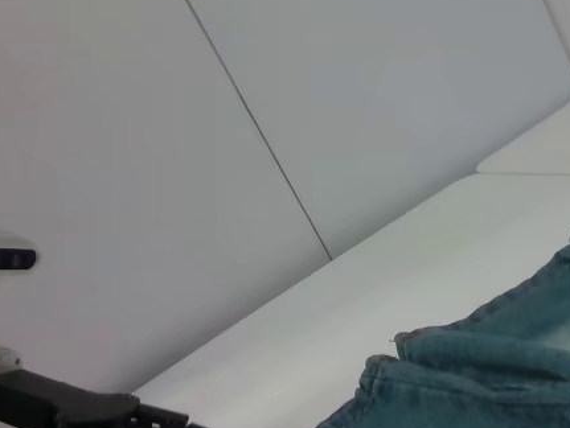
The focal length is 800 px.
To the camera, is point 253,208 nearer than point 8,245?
No

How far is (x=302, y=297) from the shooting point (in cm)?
84.8

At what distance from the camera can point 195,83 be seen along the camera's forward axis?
874 mm

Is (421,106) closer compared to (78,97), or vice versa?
(78,97)

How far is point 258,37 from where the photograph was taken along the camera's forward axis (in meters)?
0.886

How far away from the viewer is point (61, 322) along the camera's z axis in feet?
2.824

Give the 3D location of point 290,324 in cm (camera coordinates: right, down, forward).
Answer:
(0.5, 10.9, 79.3)

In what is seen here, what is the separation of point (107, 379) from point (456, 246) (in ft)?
1.323

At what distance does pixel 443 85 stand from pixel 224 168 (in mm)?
284

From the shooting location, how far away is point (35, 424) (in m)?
0.525

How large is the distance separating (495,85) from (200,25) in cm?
36.6

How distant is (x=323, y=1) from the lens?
0.898 metres

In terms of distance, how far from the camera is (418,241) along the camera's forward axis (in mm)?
822

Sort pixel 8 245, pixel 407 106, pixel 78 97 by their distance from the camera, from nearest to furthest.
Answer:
1. pixel 8 245
2. pixel 78 97
3. pixel 407 106

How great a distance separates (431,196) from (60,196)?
0.430 metres

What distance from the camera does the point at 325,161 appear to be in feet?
3.041

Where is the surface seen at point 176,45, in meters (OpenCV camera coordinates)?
(-0.116, -0.181, 0.863)

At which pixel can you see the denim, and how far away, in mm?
[523, 404], 440 mm
